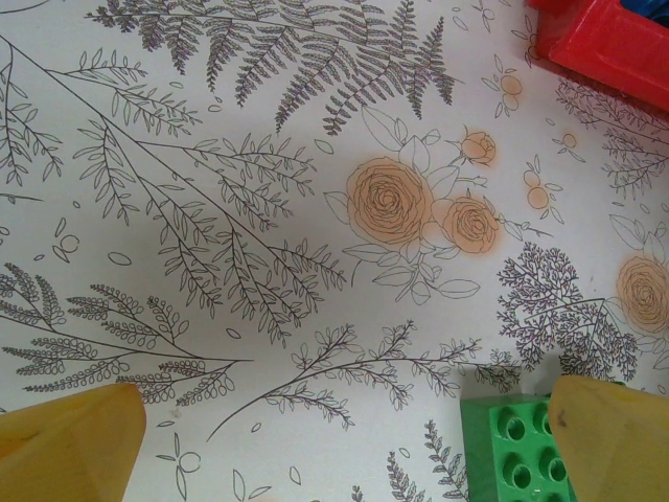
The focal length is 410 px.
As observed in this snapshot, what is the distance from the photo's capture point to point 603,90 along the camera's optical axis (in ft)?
0.76

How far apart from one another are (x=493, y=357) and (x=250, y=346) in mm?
104

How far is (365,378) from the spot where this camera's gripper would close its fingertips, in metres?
0.07

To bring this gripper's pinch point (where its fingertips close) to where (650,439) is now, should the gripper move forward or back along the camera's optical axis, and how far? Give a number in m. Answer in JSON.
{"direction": "back", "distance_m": 0.029}

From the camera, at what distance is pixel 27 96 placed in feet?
0.47

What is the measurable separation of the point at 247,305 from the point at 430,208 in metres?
0.09

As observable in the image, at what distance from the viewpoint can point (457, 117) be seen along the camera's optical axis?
0.20 metres

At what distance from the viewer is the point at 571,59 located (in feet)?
0.61

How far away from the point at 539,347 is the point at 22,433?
0.19m

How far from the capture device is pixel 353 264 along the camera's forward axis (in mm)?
166

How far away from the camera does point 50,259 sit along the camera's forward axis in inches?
5.35

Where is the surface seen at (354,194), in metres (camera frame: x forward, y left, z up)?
(0.173, -0.007, 0.024)

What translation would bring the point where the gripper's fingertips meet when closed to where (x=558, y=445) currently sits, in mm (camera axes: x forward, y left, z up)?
(-2, -48, -10)

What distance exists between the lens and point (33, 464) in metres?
0.06

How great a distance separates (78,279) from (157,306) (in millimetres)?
27

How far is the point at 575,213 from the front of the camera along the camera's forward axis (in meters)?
0.21

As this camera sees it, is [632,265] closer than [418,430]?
No

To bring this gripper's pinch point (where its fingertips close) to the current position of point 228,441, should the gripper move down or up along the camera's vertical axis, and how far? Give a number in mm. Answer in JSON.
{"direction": "down", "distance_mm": 32}

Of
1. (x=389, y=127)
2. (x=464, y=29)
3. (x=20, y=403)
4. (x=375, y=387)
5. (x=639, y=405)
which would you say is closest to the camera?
(x=639, y=405)

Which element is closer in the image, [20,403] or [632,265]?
[20,403]

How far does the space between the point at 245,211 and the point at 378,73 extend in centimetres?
9.2

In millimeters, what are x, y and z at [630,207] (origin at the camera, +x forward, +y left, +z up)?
(218, -158, 24)

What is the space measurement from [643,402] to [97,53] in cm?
19.8

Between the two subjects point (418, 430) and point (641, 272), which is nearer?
point (418, 430)

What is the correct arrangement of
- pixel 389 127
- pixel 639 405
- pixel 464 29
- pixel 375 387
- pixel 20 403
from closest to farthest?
pixel 639 405
pixel 20 403
pixel 375 387
pixel 389 127
pixel 464 29

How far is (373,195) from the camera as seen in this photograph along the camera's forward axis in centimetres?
17.5

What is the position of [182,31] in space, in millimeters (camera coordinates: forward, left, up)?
(165, 64, 90)
